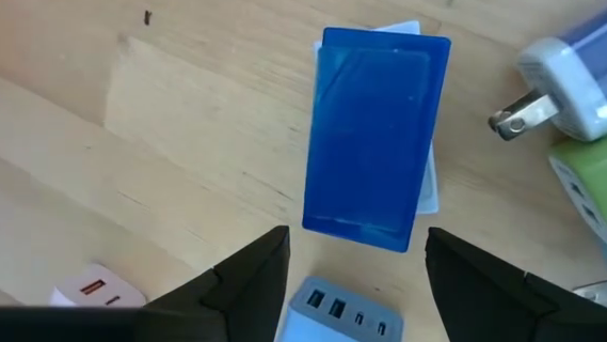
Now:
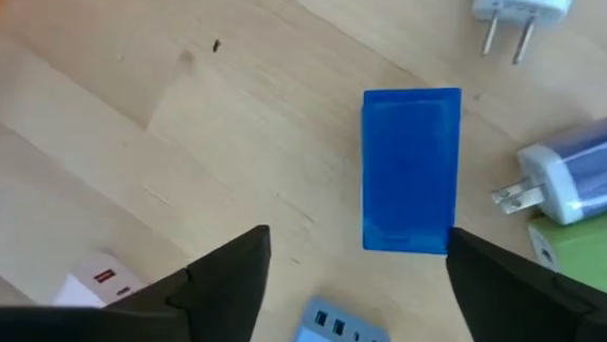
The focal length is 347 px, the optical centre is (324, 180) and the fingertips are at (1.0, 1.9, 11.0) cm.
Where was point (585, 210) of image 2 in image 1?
out of view
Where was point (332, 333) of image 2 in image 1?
[328, 316]
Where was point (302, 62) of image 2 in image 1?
[240, 13]
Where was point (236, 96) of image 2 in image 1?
[179, 70]
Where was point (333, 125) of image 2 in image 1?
[290, 80]
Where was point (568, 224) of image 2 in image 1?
[596, 140]
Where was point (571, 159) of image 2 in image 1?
[584, 44]
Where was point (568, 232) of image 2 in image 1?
[598, 150]
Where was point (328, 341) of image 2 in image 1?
[322, 326]
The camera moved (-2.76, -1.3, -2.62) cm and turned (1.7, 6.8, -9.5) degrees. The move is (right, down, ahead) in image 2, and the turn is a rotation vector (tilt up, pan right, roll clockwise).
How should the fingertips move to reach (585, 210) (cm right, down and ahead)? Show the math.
In image 1: out of view, so can't triangulate
Depth ≈ 12.2 cm
Right of the camera = (x − centre x) × depth / focal length = (585 − 324) × 12.2 / 347 = 9.2 cm
Down from the camera = (y − centre y) × depth / focal length = (210 − 180) × 12.2 / 347 = 1.1 cm
Offset = (right, down, depth) − fingertips = (9.2, 1.1, 12.2) − (1.0, 1.9, 11.0) = (8.2, -0.8, 1.2) cm
Between the fingers? no
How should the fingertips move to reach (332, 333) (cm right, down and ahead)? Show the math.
In image 1: (328, 316)
Lens distortion: small
With the camera's turn undone = (328, 316) rotated by (-1.7, -6.8, 9.5) degrees = (263, 325)
Disparity in x = 263 − 332 = -69 px
Pixels from centre = 263 − 324 = -61 px
Depth = (focal length × move right − pixels from centre × move ahead) / disparity = (347 × (-2.76) − (-61) × (-2.62)) / (-69) = (-957.72 − 159.82) / (-69) = -1117.54 / (-69) = 16.2 cm
Right of the camera = (x − centre x) × depth / focal length = (332 − 324) × 16.2 / 347 = 0.4 cm
Down from the camera = (y − centre y) × depth / focal length = (333 − 180) × 16.2 / 347 = 7.1 cm
Offset = (right, down, depth) − fingertips = (0.4, 7.1, 16.2) − (1.0, 1.9, 11.0) = (-0.6, 5.2, 5.2) cm
Between the fingers? no
